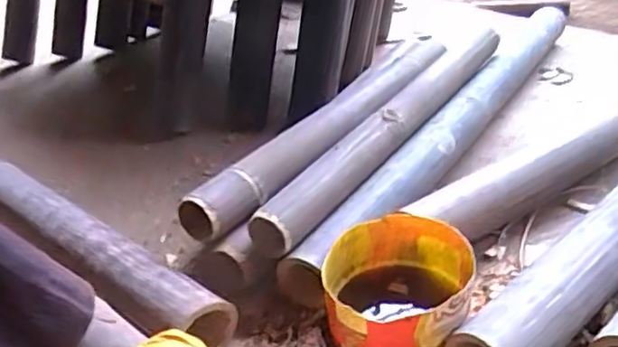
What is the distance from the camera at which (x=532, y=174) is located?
801 millimetres

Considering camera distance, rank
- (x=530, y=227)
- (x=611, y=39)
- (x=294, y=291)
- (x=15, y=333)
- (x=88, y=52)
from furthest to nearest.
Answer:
(x=88, y=52) > (x=611, y=39) > (x=530, y=227) > (x=294, y=291) > (x=15, y=333)

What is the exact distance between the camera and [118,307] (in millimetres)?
664

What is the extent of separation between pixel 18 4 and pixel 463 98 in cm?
102.0

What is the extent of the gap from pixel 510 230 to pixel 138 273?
447 millimetres

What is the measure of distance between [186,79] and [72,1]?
1.009 ft

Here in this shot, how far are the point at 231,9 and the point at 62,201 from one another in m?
0.949

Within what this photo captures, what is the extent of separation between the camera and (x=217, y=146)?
1047 millimetres

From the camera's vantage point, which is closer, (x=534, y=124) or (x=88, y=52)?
(x=534, y=124)

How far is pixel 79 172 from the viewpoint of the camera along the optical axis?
107.0cm

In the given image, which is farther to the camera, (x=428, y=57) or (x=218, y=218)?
(x=428, y=57)

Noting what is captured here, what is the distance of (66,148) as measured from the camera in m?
1.140

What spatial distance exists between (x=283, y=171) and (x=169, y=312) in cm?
23.0

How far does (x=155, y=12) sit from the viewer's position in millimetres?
1430

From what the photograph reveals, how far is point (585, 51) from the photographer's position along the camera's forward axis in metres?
1.178

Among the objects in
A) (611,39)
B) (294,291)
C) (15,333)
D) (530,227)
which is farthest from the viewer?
(611,39)

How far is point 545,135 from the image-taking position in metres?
1.003

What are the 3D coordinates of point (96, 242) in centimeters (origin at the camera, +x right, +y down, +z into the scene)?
(-24.3, 7.9, 73.9)

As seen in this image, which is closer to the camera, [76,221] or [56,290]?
[56,290]

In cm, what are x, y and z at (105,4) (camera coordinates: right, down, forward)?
(-46.8, -38.9, 148.8)

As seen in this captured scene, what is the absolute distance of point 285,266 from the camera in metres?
0.715

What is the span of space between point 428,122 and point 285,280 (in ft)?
1.070

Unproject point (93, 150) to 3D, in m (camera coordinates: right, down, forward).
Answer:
(-0.373, -0.040, 1.120)
